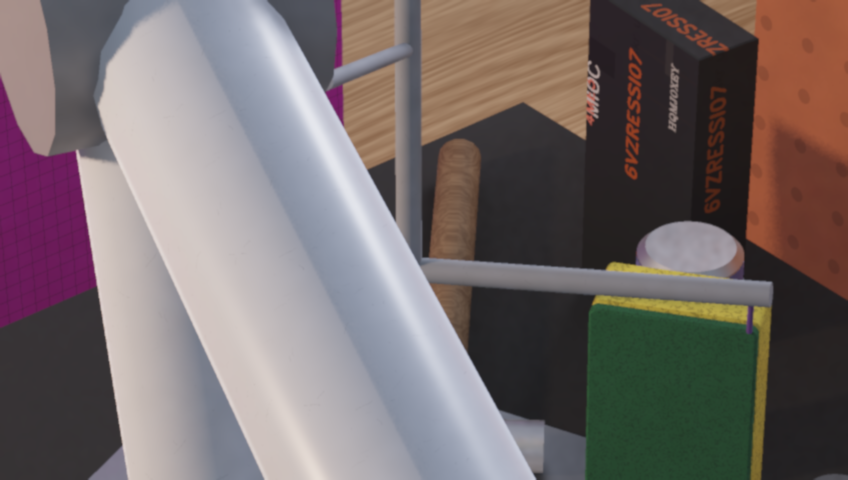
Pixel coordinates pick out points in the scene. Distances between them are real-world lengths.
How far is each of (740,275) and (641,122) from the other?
0.468 ft

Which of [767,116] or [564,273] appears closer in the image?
[564,273]

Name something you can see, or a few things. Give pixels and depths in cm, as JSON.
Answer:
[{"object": "box", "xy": [665, 124], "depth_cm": 166.4}]

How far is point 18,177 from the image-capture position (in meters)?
1.98

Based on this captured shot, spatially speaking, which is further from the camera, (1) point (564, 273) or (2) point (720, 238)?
(2) point (720, 238)

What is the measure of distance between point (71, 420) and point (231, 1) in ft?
2.20

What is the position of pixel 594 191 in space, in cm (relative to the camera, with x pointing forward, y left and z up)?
(174.4, -9.3, 2.6)

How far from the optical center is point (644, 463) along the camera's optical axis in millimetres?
1394

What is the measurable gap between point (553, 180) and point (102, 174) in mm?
808

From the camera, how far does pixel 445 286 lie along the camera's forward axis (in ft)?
5.71

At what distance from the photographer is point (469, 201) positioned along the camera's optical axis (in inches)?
71.47

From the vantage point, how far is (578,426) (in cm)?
167.9

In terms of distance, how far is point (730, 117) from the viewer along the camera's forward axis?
1654mm

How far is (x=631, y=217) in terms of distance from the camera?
1721 mm

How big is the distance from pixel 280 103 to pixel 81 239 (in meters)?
1.05

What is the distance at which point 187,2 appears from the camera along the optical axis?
104.6 cm

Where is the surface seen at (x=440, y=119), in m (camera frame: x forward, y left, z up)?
(3.098, -0.016, 0.117)

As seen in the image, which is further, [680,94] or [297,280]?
[680,94]
